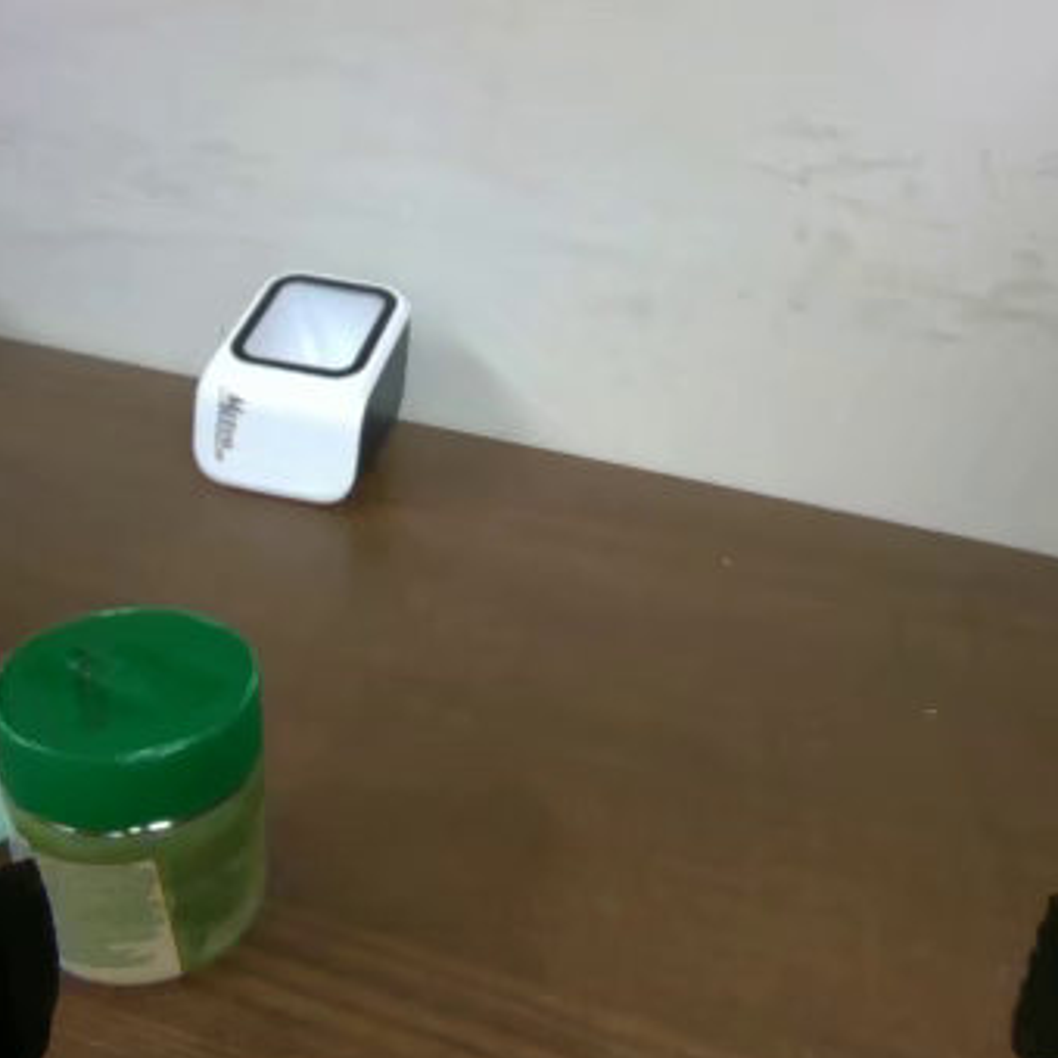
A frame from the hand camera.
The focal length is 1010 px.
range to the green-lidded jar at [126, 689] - 10.2 inches
